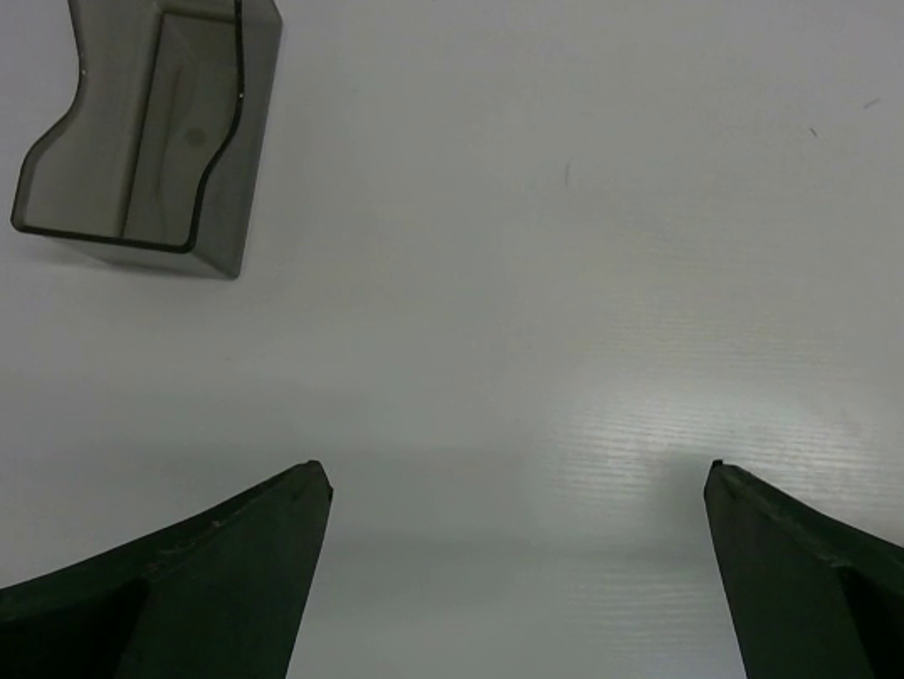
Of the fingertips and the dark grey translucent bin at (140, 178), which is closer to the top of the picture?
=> The dark grey translucent bin at (140, 178).
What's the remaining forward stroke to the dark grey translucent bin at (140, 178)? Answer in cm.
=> About 23.6cm.
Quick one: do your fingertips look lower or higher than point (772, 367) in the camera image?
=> Lower.
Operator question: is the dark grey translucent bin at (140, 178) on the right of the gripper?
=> No.
